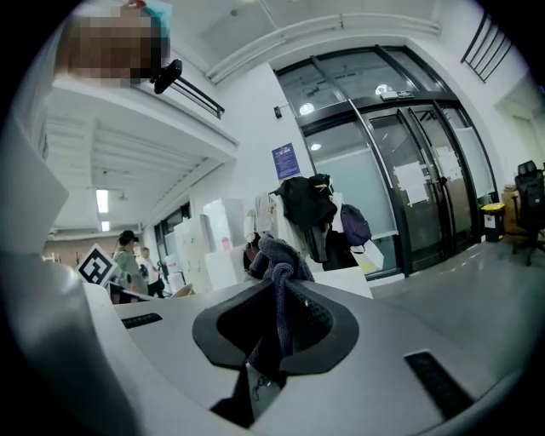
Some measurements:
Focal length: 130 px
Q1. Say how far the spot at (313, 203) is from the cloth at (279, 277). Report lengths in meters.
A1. 1.03 meters

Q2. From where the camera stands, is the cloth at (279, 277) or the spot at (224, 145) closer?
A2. the cloth at (279, 277)

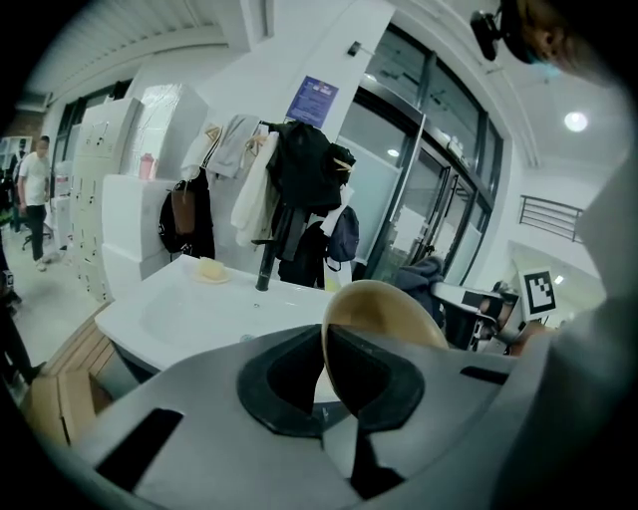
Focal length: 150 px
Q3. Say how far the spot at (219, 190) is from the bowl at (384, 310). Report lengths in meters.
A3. 1.15 meters

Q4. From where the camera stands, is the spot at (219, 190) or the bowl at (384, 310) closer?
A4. the bowl at (384, 310)

